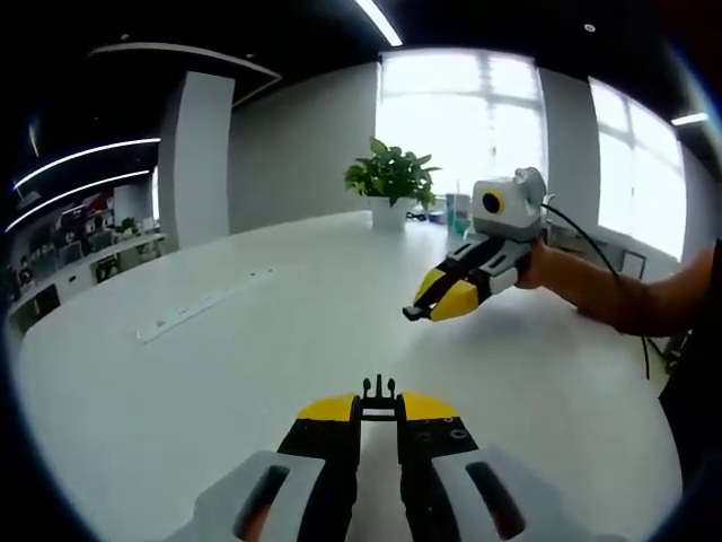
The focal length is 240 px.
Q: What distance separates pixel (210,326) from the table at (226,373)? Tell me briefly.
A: Approximately 0.095 metres.
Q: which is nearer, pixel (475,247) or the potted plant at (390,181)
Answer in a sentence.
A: That's pixel (475,247).
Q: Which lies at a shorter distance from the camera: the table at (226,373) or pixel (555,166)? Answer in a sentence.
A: It looks like the table at (226,373) is nearer.
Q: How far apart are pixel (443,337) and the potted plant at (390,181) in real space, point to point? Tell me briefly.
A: About 0.719 metres apart.
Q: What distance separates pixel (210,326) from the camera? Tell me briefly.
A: 0.238 metres from the camera.
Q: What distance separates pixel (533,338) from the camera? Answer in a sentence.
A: It's 0.227 metres away.
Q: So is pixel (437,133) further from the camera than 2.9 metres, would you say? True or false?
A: False
